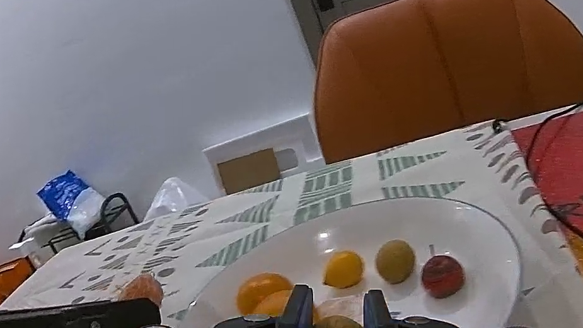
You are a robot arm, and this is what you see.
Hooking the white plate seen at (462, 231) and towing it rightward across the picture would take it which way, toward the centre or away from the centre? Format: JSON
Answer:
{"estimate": "away from the centre"}
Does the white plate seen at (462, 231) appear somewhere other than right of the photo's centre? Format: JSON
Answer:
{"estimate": "no"}
